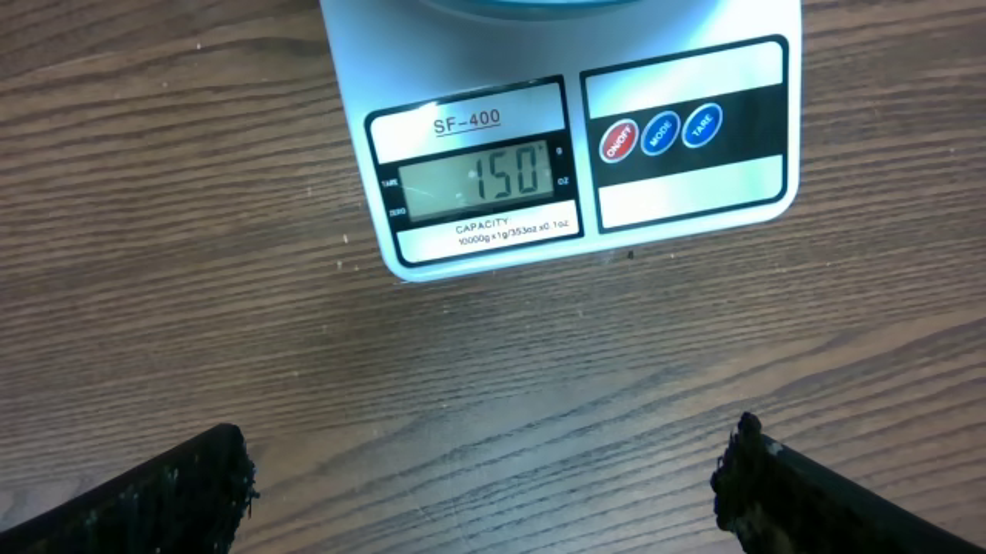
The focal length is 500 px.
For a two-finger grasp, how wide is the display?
~19 millimeters
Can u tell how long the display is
~52 millimeters
